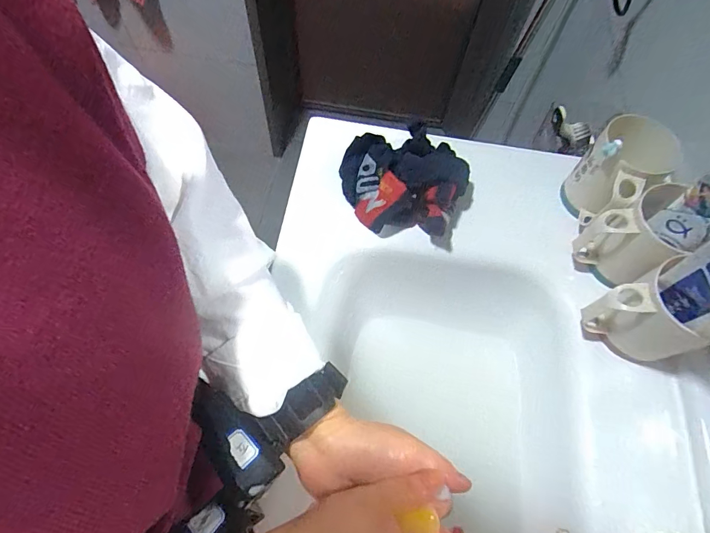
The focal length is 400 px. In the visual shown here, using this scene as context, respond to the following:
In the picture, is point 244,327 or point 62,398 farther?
point 244,327

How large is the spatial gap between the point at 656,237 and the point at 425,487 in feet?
1.07

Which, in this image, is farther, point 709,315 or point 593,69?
point 593,69

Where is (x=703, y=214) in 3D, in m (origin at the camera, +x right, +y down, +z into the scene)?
(0.303, -0.045, 0.350)

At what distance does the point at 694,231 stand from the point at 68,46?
1.541ft

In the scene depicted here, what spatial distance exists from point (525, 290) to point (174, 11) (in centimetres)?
111.0

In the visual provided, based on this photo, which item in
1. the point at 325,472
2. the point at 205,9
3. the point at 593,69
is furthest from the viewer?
the point at 205,9

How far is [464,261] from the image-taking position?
1.587 feet

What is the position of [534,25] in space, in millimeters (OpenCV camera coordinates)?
(408, -549, 917)

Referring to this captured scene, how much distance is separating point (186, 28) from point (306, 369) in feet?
3.75

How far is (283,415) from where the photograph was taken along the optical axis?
0.27 m

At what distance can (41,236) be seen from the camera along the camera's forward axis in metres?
0.15

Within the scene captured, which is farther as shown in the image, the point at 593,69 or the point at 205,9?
the point at 205,9

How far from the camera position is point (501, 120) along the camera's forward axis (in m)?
1.21

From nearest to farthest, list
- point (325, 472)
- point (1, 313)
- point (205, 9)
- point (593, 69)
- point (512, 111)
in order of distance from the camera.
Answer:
point (1, 313) → point (325, 472) → point (593, 69) → point (205, 9) → point (512, 111)

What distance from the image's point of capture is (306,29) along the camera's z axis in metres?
1.05

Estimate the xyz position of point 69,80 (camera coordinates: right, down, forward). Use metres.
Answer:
(-0.117, -0.076, 0.165)

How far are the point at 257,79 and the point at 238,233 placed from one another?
106.2 centimetres

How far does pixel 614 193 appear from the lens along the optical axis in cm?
43.0

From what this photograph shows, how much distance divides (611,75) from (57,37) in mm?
901

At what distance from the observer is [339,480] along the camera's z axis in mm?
272

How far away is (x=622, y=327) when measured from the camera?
40.2 cm

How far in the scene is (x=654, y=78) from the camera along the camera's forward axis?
0.75 metres
